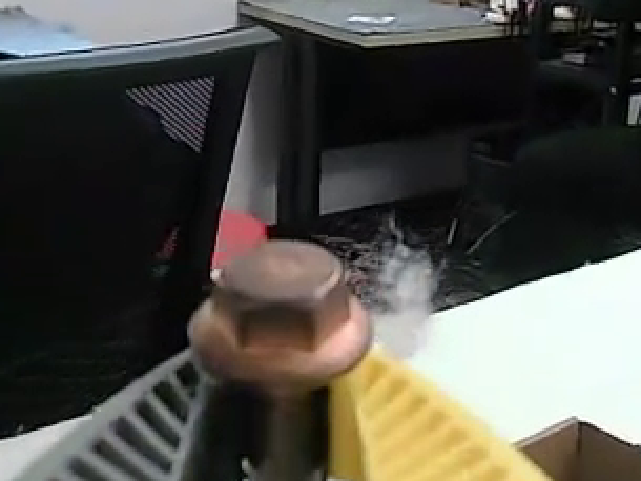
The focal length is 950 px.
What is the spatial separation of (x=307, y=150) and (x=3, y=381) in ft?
6.108

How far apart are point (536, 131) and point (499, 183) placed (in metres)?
0.176

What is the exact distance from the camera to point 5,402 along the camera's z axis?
0.750 metres

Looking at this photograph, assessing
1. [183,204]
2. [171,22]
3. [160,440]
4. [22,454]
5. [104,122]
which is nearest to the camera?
[160,440]

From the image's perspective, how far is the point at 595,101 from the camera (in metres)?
2.280

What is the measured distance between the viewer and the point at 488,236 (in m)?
2.493

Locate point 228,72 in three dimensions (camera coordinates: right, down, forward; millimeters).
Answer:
(-70, -127, 712)

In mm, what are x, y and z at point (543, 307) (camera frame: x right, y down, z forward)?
(164, 49, 705)

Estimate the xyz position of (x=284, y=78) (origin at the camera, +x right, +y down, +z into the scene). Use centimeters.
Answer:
(-9.8, -44.2, 256.3)

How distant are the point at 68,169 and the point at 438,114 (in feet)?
7.151

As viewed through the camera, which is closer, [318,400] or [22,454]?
[318,400]

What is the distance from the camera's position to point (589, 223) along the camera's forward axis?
6.953 feet

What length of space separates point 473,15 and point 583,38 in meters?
0.313

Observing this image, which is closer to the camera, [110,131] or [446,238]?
[110,131]

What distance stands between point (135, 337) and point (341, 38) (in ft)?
4.888

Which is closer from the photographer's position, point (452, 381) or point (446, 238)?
point (452, 381)

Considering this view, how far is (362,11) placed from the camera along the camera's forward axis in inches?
98.27

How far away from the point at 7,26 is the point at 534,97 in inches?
52.00

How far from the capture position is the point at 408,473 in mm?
97

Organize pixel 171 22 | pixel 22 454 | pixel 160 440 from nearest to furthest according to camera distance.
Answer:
pixel 160 440, pixel 22 454, pixel 171 22

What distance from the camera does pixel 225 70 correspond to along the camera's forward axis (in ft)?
2.301

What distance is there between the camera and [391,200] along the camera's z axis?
9.157ft

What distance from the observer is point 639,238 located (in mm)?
2036
